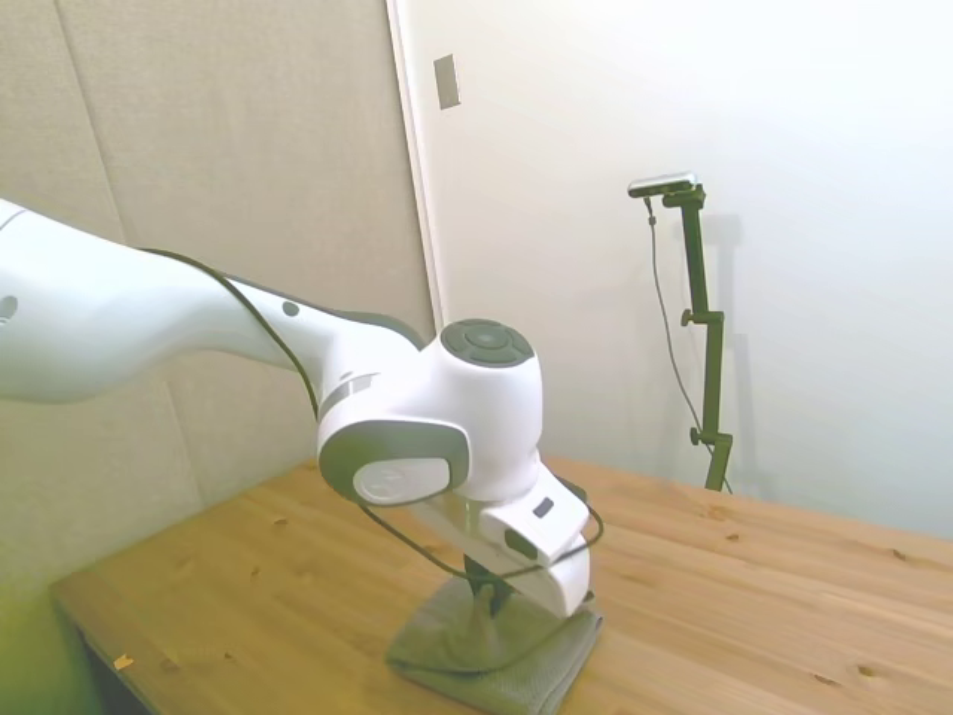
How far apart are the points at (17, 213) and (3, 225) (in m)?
0.016
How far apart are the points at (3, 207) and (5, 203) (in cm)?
0.8
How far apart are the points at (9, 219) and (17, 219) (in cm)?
0.7
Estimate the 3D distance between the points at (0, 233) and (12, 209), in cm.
2.5
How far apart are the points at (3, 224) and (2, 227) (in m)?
0.003
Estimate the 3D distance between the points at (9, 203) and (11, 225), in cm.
2.3
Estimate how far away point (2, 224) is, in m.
0.318
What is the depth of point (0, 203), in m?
0.330
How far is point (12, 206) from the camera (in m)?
0.335
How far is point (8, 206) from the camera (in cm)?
33.2
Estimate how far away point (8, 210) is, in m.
0.328
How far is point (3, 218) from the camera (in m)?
0.321
